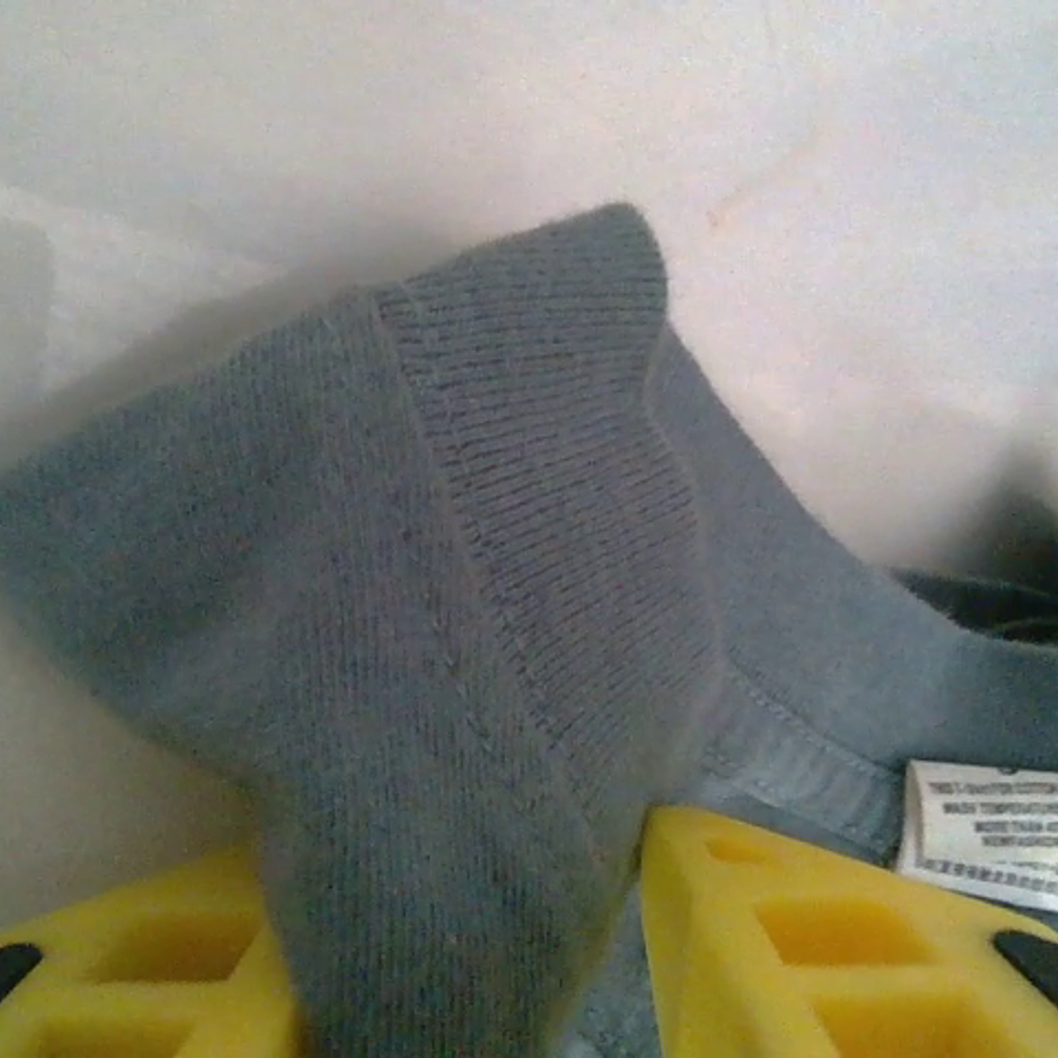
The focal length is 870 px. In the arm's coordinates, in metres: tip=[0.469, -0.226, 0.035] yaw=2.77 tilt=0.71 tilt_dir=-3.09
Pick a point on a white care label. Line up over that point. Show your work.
White care label: pixel (1019, 834)
Where the gripper would land: (516, 850)
Gap right in the image ≈ 0.057 m
Gap up in the image ≈ -0.007 m
Image right, in the arm's axes = (cos(yaw), sin(yaw)) = (cos(2.77), sin(2.77)) = (-0.932, 0.363)
Image up, in the arm's axes = (-sin(yaw), cos(yaw)) = (-0.363, -0.932)
Move = gap right × image right + gap up × image up = 0.057 × (-0.932, 0.363) + (-0.007) × (-0.363, -0.932) = (-0.051, 0.027) m
New position = tip + move = (0.469, -0.226) + (-0.051, 0.027) = (0.418, -0.199) m
Length of the move = √((-0.051)² + 0.027²) = 0.058 m
Already lined up (within 0.02 m)? 0.058 ≥ 0.02, so no
